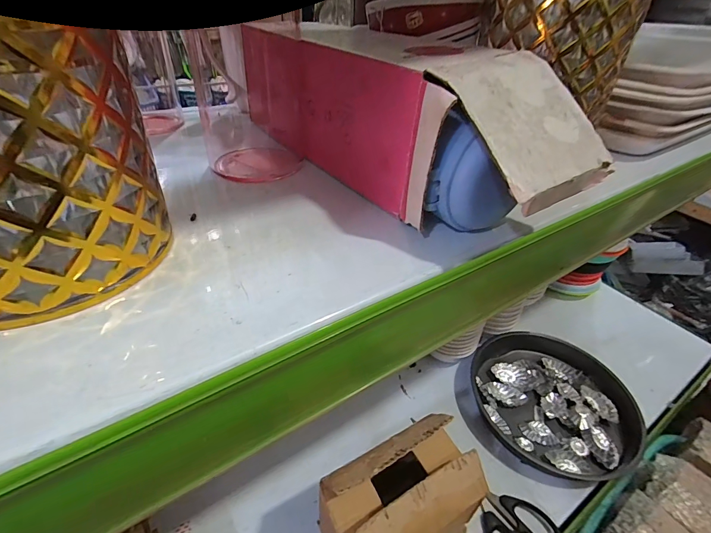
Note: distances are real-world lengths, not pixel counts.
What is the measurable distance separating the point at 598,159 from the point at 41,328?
0.797ft

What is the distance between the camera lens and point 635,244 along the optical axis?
190.4cm

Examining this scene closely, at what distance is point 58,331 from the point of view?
13.3 centimetres

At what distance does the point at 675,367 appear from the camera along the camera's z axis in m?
0.582

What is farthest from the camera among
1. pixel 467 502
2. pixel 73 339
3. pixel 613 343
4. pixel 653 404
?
pixel 613 343

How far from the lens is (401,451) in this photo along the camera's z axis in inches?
12.57

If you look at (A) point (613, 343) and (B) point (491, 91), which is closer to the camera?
(B) point (491, 91)

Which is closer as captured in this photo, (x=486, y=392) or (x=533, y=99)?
(x=533, y=99)

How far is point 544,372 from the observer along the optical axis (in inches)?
21.71

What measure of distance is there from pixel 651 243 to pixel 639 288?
0.994 ft

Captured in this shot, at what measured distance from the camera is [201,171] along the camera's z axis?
0.825 feet

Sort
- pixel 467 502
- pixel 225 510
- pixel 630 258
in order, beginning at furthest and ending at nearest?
pixel 630 258
pixel 225 510
pixel 467 502

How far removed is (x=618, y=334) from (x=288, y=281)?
0.695m

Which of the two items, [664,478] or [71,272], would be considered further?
[664,478]

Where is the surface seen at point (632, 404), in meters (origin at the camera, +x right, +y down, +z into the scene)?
(0.370, 0.185, 0.498)

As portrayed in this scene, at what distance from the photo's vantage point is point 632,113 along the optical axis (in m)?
0.293

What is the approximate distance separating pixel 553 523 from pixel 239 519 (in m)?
0.339

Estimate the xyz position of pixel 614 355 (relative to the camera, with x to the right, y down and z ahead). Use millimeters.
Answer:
(428, 146, 614)

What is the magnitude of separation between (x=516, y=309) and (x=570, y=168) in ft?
1.515

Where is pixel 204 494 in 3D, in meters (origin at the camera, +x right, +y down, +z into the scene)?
(-0.166, 0.251, 0.409)

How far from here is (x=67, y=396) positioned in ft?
0.371

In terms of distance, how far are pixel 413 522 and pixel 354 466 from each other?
6.1 centimetres

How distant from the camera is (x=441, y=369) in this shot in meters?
0.567
